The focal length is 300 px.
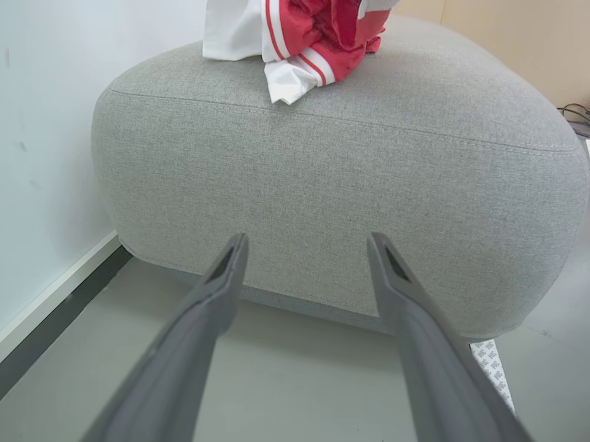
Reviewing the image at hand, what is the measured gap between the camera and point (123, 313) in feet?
1.509

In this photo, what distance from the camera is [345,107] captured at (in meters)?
0.276

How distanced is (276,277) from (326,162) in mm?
149

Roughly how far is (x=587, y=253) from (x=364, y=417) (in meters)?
0.569

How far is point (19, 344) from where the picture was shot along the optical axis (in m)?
0.392

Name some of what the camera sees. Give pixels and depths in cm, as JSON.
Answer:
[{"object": "clothing", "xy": [328, 30], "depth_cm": 28.3}, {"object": "wall", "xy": [2, 123], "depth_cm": 32.7}]

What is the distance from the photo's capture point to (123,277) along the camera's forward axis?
0.516m

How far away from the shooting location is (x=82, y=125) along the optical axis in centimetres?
42.7

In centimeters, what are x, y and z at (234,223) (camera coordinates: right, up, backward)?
(-6.5, -0.3, -32.4)

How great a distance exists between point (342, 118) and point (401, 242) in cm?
12.7

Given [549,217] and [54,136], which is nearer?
[549,217]

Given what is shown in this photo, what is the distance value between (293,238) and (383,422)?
0.802 ft

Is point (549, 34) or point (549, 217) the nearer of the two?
point (549, 217)

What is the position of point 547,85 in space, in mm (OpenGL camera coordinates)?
(999, 537, -1125)

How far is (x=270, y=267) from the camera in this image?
34.4 cm

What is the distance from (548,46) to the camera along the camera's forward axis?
3.453 ft

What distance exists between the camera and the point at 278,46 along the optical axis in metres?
0.279

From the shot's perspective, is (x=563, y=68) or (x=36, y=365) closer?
(x=36, y=365)
